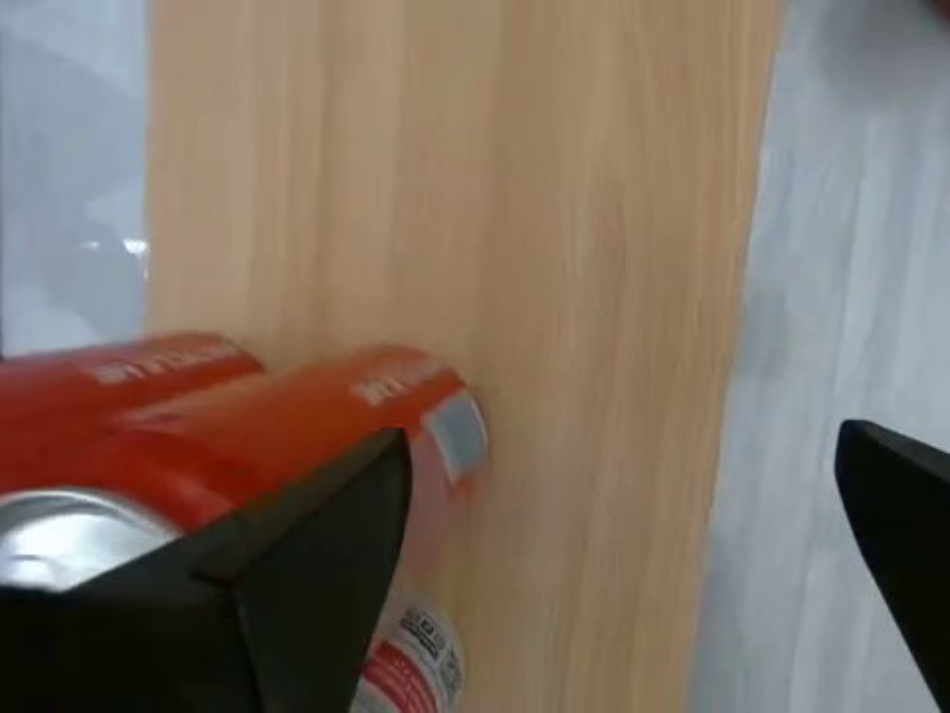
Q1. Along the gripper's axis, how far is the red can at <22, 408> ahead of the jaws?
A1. around 1.0 centimeters

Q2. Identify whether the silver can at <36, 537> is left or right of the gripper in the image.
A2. left

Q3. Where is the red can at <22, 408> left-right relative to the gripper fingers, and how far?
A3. left by 10.8 centimeters

